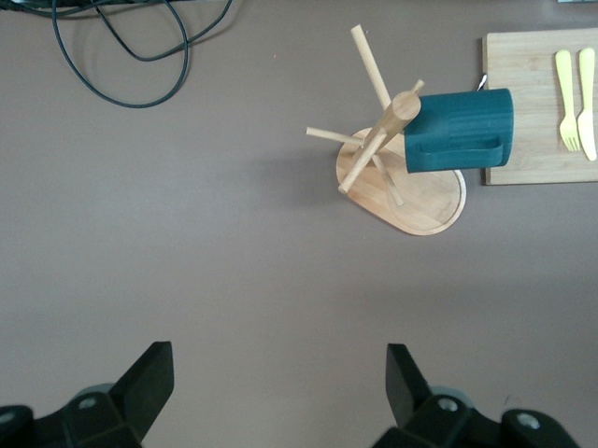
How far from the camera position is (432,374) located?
1.958ft

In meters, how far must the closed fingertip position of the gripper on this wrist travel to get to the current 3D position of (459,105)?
0.30

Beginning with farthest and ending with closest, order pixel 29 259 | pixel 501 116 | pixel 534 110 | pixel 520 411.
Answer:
pixel 29 259
pixel 534 110
pixel 501 116
pixel 520 411

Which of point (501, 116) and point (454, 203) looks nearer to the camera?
point (501, 116)

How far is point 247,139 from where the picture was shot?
23.42 inches

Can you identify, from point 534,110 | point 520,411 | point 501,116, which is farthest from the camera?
point 534,110

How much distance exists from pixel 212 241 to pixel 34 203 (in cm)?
30.9

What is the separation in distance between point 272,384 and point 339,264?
22.9 centimetres

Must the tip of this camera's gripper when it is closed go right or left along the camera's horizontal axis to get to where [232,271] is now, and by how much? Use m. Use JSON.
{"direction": "left", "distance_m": 0.105}

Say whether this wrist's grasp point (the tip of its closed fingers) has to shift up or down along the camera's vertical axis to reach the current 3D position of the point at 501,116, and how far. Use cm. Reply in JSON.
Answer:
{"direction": "up", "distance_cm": 16.4}

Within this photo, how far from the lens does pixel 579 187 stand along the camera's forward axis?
0.58 m

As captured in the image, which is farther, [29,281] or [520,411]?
[29,281]

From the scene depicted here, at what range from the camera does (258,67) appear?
0.59 metres

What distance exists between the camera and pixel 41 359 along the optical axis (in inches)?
23.96

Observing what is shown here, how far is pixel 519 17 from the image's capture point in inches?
22.78

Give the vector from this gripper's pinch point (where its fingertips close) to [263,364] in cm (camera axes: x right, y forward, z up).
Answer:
(-5.3, 43.8, -16.5)

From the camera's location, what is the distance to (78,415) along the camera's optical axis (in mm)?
101

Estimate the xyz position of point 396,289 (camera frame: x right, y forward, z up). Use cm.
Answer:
(15.6, 59.5, -10.2)

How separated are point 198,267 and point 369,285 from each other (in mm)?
284

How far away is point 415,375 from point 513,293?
564 millimetres

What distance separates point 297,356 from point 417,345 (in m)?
0.20

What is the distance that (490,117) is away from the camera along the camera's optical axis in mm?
330

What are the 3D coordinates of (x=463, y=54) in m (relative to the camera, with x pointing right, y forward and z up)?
(0.263, 0.584, 0.282)

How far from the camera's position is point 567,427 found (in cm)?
59.4

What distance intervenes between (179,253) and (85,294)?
0.578 feet

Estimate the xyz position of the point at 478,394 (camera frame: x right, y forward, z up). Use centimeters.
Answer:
(29.3, 59.6, -27.6)
